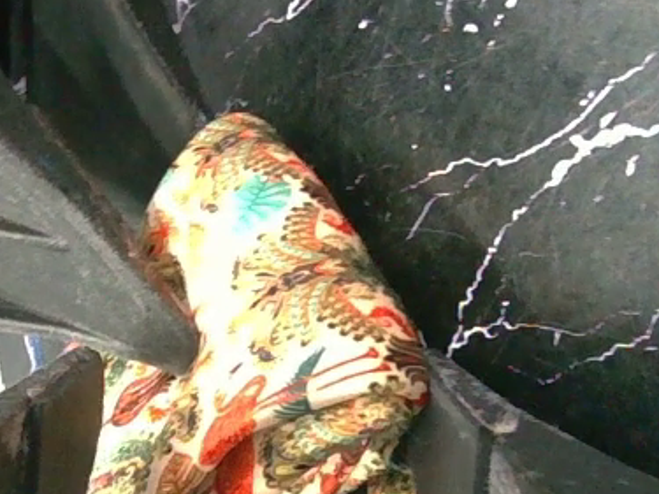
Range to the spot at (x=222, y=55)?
20.7 centimetres.
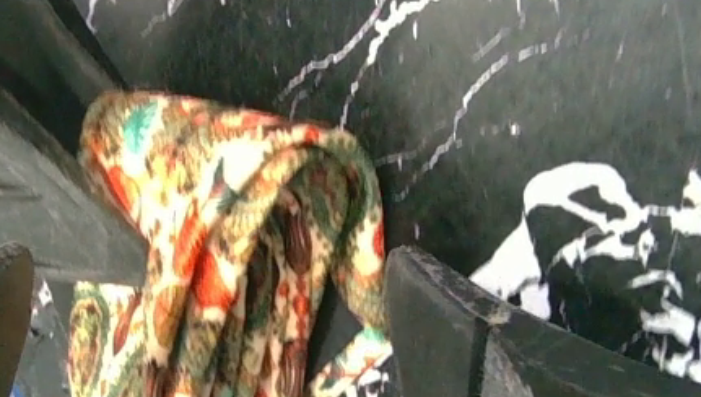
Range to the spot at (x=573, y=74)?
14.4 centimetres.
